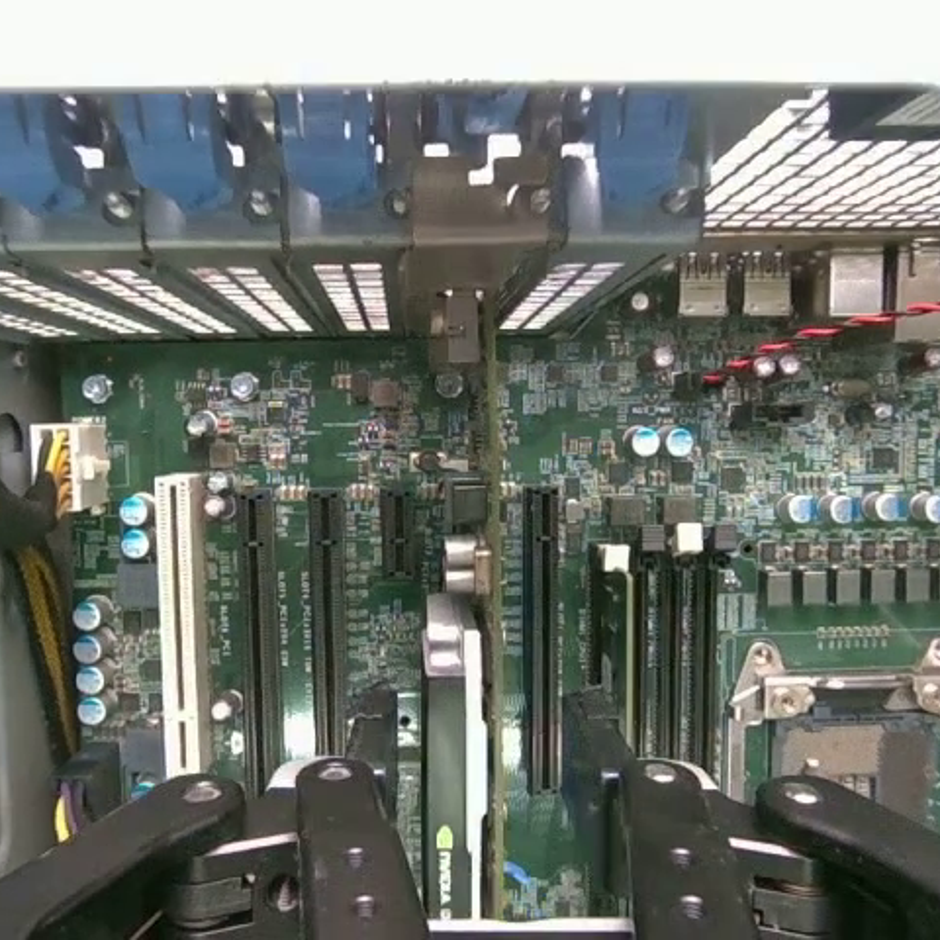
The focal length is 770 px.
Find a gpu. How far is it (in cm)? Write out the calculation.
Position in the image: (453, 784)
Edge pixels: (424, 755), (487, 754)
Span in the image = √((487 - 424)² + (755 - 754)²) = 63 px
True span ≈ 1.2 cm
Depth = focal length × true span / span in the image = 770 × 1.2 / 63 = 14.7 cm
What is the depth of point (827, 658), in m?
0.230
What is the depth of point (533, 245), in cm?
11.5
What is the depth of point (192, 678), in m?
0.213
